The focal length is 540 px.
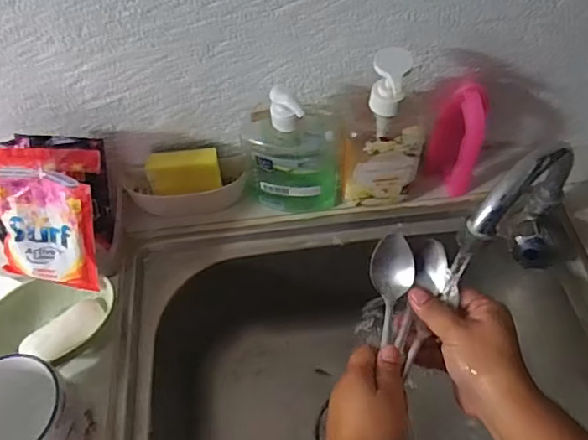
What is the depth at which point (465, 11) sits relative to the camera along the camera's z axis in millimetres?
487

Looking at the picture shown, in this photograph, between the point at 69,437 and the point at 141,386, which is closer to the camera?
the point at 69,437

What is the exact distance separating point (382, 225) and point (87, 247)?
31.3cm

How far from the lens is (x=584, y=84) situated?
58.7 cm

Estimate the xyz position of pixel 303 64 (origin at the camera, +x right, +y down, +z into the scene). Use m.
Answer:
(0.009, -0.150, 0.516)

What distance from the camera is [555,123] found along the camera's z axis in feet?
2.054

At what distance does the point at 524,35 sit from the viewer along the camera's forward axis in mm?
518

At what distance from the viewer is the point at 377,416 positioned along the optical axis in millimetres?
419

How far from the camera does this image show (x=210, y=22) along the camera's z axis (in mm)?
464

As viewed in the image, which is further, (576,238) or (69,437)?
(576,238)

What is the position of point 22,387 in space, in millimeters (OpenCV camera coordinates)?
(-242, 149, 492)

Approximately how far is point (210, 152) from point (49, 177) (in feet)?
0.544

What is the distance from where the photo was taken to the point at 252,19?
46.6 centimetres

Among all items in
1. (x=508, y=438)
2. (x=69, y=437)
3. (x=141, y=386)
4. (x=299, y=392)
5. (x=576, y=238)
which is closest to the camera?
(x=508, y=438)

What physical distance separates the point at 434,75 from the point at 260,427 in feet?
1.503

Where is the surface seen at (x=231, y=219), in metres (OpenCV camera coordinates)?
(-0.072, -0.001, 0.620)

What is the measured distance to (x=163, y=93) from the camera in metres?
0.523

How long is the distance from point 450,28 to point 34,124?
16.42 inches

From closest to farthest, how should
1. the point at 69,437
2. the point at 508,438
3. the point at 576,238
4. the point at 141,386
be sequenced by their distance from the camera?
the point at 508,438 → the point at 69,437 → the point at 141,386 → the point at 576,238

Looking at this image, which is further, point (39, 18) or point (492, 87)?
point (492, 87)

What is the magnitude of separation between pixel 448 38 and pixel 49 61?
1.211 feet

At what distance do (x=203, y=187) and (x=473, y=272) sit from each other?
1.196 feet

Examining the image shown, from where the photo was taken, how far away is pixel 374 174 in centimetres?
55.1
